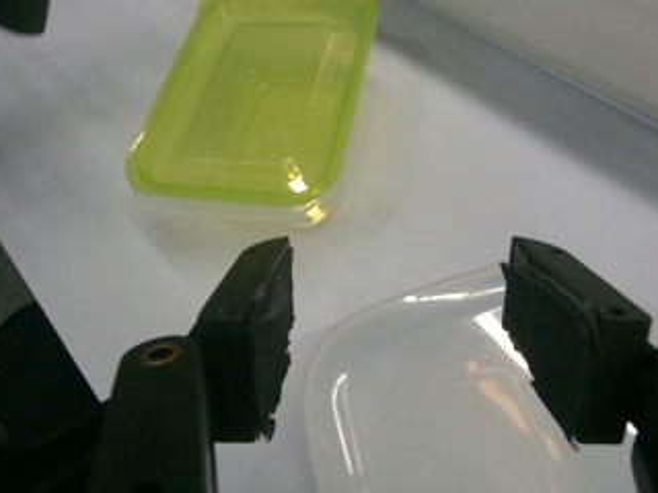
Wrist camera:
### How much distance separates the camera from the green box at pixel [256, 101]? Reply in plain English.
Approximately 299mm.

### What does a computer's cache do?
A cache keeps recently or often used data close by so it can be reached faster.

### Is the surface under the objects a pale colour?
Yes, it is.

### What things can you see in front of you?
Green-lidded container, translucent plastic item, black gripper fingers, white surface

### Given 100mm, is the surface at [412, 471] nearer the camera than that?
no

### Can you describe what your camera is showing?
Your black gripper fingers are open above a translucent plastic item on a white surface, with a green-lidded container further away.

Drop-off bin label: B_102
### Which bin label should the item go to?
The item should go to bin B_102.

